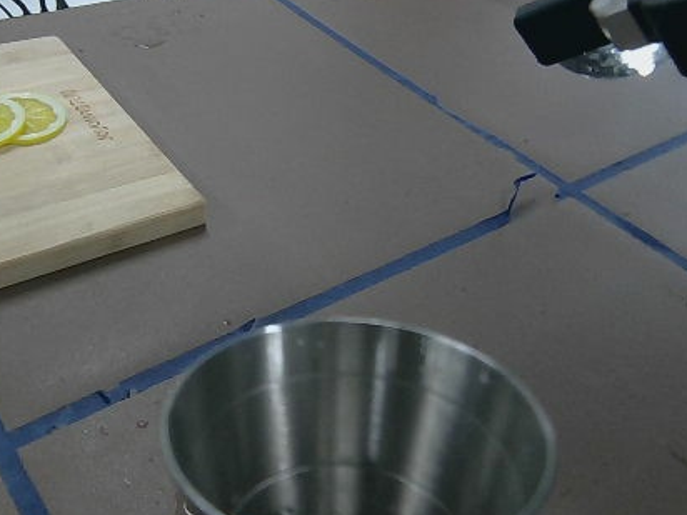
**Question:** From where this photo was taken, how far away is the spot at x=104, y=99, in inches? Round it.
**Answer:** approx. 20 inches

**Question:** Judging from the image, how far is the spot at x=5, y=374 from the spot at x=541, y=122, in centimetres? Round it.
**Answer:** approx. 43 centimetres

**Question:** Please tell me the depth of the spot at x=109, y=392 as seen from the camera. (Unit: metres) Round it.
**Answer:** approx. 0.35 metres

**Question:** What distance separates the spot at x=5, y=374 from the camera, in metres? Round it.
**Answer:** approx. 0.35 metres

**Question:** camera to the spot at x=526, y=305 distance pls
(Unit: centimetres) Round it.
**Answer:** approx. 45 centimetres

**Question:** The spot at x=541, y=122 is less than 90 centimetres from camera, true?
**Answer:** yep

